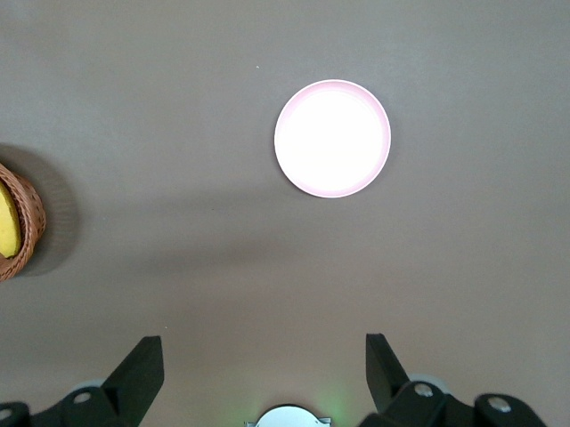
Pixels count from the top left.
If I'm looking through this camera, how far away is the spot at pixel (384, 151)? The spot at pixel (384, 151) has a depth from the camera of 58.7 cm.
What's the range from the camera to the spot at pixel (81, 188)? Looking through the camera, the spot at pixel (81, 188) is about 62.9 cm away.
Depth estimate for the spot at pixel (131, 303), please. The distance from the camera to the spot at pixel (131, 303) is 67.9 cm.
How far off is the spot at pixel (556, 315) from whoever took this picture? From where the picture was taken, the spot at pixel (556, 315) is about 66.7 cm away.
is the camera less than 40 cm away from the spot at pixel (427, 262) no
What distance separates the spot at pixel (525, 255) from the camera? Along the camera's viewing axis, the spot at pixel (525, 255) is 64.1 cm out.
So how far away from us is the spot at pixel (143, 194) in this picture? From the viewpoint of this photo, the spot at pixel (143, 194) is 63.0 cm away.
